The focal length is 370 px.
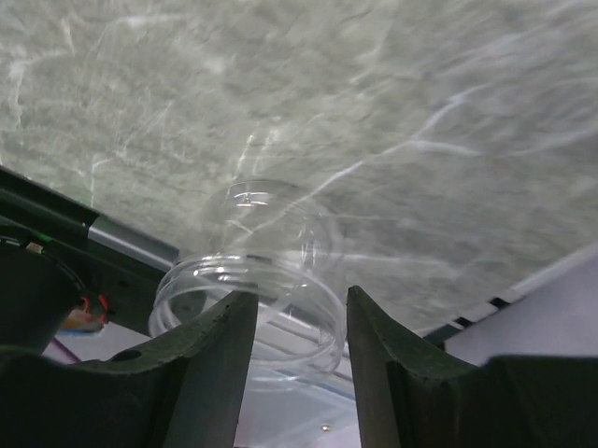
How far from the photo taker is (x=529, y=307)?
0.230m

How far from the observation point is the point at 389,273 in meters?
0.222

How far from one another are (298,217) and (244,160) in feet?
0.142

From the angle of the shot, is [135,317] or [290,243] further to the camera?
[135,317]

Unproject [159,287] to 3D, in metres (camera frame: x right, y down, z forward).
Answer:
(-0.100, 0.045, 0.249)

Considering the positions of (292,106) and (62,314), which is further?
(62,314)

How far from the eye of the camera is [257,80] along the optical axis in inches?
5.65

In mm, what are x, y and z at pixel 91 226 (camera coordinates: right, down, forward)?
(-126, 2, 214)

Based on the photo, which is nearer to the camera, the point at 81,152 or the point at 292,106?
the point at 292,106

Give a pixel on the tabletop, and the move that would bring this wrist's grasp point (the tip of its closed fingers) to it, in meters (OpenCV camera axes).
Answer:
(374, 112), offset (0.033, -0.063, -0.001)

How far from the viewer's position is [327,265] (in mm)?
222

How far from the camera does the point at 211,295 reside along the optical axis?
0.241 m

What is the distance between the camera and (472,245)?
0.646ft

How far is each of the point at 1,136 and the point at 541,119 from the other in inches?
9.60

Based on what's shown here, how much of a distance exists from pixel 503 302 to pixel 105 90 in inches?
9.95

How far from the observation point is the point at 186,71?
0.144 metres

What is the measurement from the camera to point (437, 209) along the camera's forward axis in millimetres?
181

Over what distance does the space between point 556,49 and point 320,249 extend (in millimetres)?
139

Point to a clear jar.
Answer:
[272,234]
